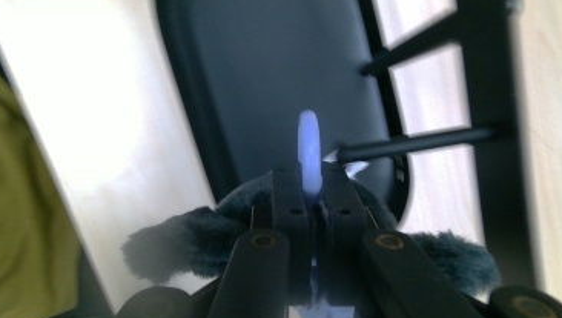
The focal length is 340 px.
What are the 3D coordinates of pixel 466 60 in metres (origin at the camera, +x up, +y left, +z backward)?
(0.027, -0.052, -0.094)

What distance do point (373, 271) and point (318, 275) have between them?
2.4cm

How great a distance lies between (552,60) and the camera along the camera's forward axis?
25.9 centimetres

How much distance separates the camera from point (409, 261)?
0.211ft

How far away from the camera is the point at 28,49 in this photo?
11.11 inches

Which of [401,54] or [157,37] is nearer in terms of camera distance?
[401,54]

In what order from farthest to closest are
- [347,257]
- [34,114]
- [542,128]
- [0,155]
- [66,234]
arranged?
[66,234]
[0,155]
[34,114]
[542,128]
[347,257]

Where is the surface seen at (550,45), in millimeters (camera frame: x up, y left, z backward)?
(86, -205, -258)

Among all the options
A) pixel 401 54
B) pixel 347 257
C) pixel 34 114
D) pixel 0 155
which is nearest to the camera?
pixel 347 257

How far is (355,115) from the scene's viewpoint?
0.269m

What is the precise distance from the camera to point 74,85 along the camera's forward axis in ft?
0.933

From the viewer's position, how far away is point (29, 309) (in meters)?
0.393

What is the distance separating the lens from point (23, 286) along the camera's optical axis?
374 millimetres

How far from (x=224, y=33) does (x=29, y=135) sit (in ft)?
0.830

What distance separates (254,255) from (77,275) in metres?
0.419

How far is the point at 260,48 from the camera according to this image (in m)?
0.266

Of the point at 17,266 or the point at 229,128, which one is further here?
the point at 17,266

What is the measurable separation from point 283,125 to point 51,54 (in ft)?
0.678

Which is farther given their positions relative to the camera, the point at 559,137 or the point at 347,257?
the point at 559,137

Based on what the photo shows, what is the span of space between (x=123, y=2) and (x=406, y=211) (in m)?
0.288

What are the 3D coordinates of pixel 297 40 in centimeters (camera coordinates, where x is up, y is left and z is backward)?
(9.2, -1.3, -26.3)

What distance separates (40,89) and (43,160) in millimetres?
103

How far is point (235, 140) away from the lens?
28.2 cm
